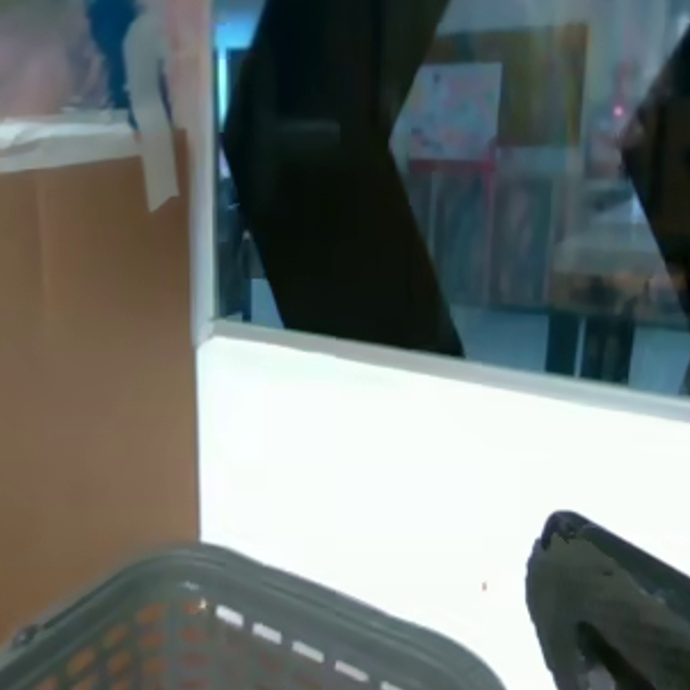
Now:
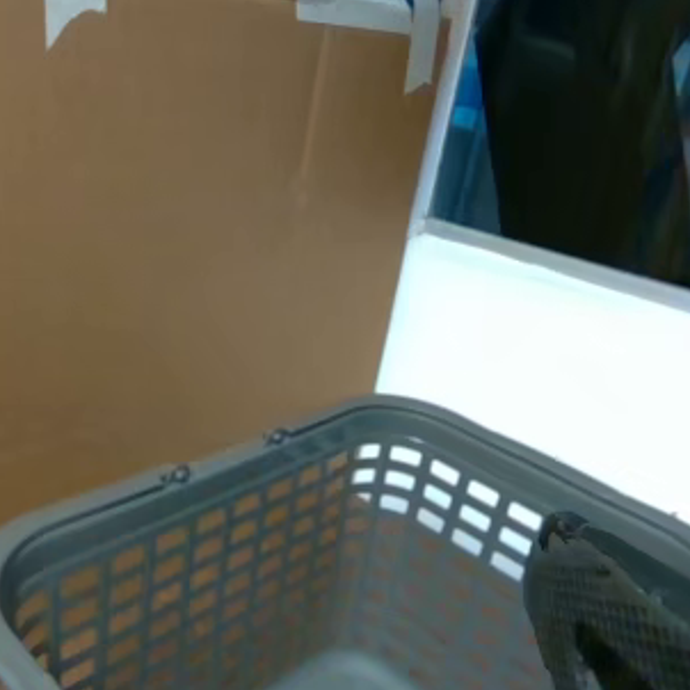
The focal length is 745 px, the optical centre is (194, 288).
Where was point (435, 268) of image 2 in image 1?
[227, 369]
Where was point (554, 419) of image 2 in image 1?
[367, 504]
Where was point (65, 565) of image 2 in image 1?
out of view
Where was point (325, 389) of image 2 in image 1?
[139, 519]
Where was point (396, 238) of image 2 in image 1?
[182, 349]
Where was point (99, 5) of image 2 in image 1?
out of view
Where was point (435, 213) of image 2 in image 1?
[221, 314]
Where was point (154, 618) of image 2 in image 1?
out of view
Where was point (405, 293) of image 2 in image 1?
[208, 398]
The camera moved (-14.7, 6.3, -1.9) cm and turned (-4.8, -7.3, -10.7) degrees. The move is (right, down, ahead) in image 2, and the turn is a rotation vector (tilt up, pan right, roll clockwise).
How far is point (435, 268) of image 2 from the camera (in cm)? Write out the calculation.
Match in image 1: (227, 369)
Lens distortion: small
Corrected for the turn = (227, 369) rotated by (4.8, 7.3, 10.7) degrees = (312, 321)
Shift in x = 312 - 435 = -123 px
Pixels from centre = 312 - 194 = 118 px
Depth = (focal length * move right - pixels from centre * move ahead) / shift = (745 * (-14.7) - 118 * (-1.9)) / (-123) = (-10951.5 - (-224.2)) / (-123) = -10727.3 / (-123) = 87.2 cm
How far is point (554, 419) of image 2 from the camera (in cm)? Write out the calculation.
Match in image 1: (367, 504)
Lens distortion: small
Corrected for the turn = (367, 504) rotated by (4.8, 7.3, 10.7) degrees = (426, 482)
Shift in x = 426 - 554 = -128 px
Pixels from centre = 426 - 194 = 232 px
Depth = (focal length * move right - pixels from centre * move ahead) / shift = (745 * (-14.7) - 232 * (-1.9)) / (-128) = (-10951.5 - (-440.8)) / (-128) = -10510.7 / (-128) = 82.1 cm
